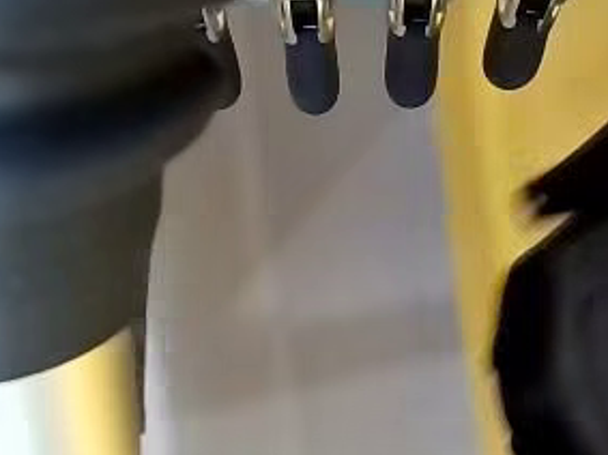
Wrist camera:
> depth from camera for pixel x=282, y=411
54.8 centimetres
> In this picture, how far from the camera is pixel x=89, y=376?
7.3 centimetres
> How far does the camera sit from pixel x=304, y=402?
54.7 centimetres
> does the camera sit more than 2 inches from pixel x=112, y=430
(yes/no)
yes
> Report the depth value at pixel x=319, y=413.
54.7 centimetres
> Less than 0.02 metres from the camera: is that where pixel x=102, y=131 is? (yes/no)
no
